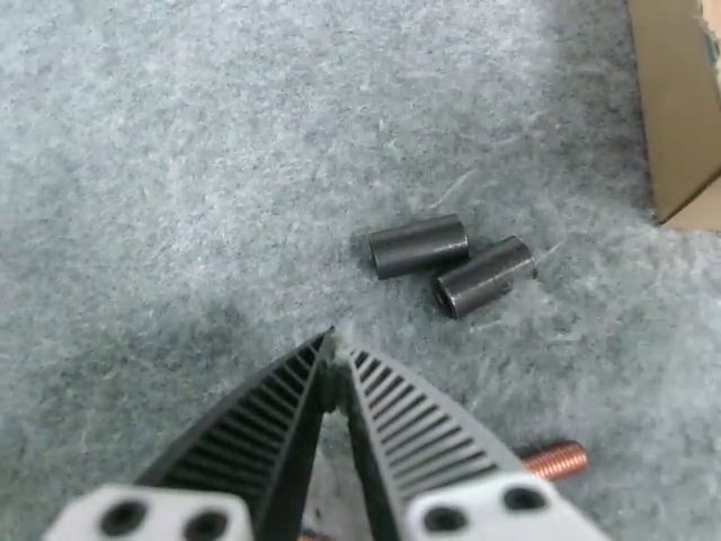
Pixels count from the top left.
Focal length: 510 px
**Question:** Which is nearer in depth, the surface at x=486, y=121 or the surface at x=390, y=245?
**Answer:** the surface at x=390, y=245

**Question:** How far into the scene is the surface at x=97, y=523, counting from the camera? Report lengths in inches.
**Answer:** 2.8 in

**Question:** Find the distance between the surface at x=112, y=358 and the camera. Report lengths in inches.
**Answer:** 7.3 in

